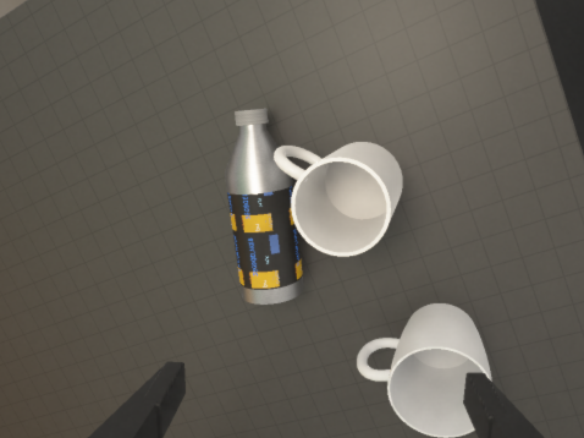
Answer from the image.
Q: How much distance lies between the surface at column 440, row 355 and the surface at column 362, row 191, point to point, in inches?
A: 7.4
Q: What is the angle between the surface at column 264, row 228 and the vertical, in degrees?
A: 69
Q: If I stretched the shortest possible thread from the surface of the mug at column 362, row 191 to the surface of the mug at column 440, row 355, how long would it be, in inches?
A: 3.7
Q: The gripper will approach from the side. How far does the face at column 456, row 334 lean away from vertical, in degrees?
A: 2
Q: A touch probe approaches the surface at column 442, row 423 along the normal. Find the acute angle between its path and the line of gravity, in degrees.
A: 89
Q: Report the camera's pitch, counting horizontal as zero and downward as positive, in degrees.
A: 67
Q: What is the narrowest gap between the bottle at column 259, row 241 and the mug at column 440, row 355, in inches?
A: 3.1
